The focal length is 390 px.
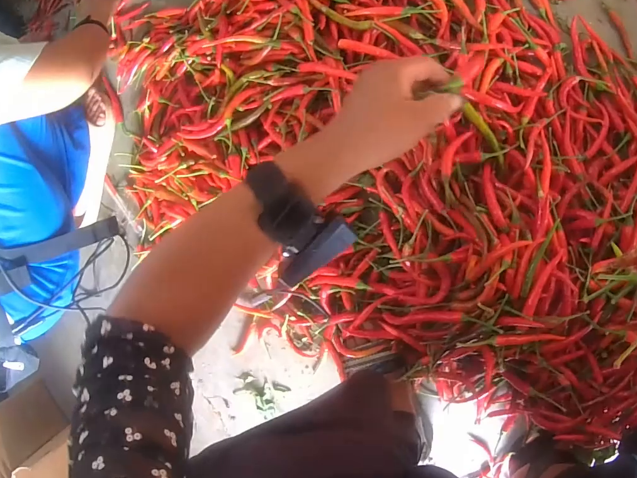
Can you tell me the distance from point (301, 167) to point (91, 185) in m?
0.52

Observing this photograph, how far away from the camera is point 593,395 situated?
0.33 meters

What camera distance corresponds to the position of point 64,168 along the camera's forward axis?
0.51 m

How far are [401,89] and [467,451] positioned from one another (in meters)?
0.50

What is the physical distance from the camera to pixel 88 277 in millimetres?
583

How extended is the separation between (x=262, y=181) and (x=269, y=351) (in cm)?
35.7

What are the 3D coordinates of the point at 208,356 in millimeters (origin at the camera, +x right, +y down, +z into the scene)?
(-186, 186, 599)

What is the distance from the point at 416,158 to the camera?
401mm

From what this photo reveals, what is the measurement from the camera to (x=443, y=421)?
0.49m

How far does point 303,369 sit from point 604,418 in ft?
1.36

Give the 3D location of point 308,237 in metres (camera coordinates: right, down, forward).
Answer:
(-0.008, -0.001, 0.292)

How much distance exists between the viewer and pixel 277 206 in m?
0.26

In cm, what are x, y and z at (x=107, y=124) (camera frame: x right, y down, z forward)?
(-36.7, -20.0, 57.2)

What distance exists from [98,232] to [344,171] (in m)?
0.44

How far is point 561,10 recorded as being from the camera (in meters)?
0.33

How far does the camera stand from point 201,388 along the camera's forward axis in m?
0.62

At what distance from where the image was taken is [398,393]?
0.43 meters

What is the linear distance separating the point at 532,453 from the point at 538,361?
19.5 centimetres
